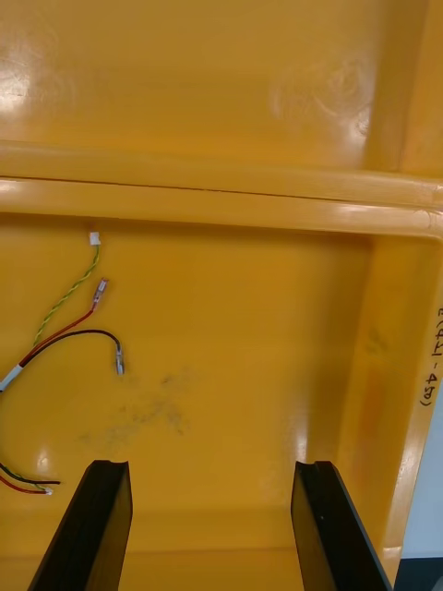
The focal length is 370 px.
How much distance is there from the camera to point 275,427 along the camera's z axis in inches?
10.96

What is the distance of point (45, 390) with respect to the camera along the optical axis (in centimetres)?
25.1

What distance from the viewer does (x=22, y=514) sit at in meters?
0.27

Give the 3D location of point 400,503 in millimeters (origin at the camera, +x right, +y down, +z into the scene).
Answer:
(125, 139, 241)

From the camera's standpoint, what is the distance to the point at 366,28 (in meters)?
0.22

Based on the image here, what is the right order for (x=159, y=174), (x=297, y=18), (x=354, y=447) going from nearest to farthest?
(x=159, y=174)
(x=297, y=18)
(x=354, y=447)

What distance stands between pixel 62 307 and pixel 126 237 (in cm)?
6.3

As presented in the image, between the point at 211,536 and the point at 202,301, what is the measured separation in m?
0.20

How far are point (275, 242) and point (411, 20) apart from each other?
156 millimetres

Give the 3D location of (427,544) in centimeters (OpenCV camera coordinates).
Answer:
(19.5, 22.7, 32.8)

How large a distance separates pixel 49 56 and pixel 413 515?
44.1cm

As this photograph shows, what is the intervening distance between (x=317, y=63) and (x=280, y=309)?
15.7 centimetres

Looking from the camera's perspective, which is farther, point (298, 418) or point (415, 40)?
point (298, 418)

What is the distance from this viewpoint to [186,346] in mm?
255

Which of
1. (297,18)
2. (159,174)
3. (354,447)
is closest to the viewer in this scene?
(159,174)

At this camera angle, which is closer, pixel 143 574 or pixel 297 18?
pixel 297 18

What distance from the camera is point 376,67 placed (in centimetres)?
22.4

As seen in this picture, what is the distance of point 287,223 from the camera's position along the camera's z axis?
178mm

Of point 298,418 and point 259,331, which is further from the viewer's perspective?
point 298,418

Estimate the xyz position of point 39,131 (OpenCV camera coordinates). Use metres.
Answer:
(-0.103, -0.097, 0.213)

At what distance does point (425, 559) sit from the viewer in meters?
0.33

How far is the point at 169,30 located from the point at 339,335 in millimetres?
224

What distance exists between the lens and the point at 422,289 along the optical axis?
0.21m
